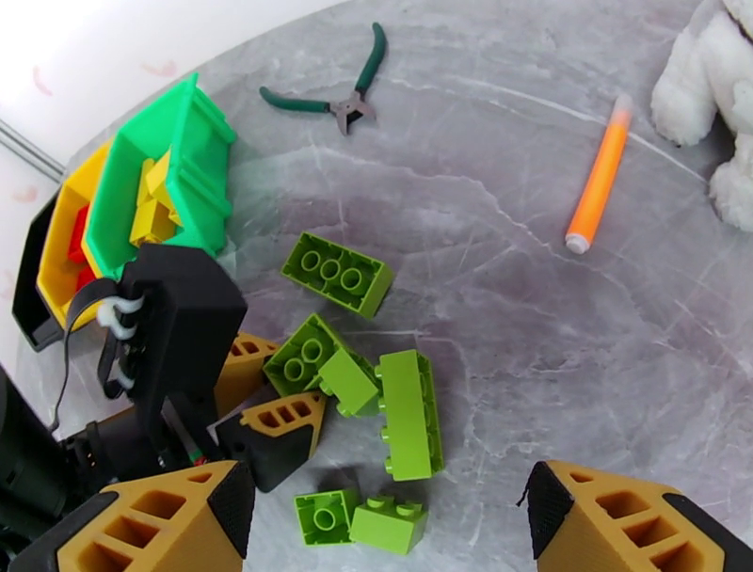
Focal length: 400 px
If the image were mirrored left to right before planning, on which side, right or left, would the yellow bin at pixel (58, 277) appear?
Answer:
right
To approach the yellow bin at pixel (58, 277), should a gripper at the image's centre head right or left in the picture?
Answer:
left
